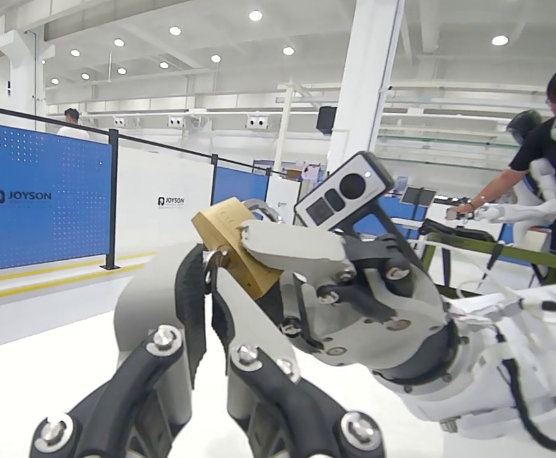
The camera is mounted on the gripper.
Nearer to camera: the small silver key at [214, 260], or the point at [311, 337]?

small silver key at [214, 260]

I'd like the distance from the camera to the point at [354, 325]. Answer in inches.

6.6

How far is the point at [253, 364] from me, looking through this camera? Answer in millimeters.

74

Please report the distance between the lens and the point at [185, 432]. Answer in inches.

12.8

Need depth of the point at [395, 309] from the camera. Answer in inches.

6.3

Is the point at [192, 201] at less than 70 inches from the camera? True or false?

false

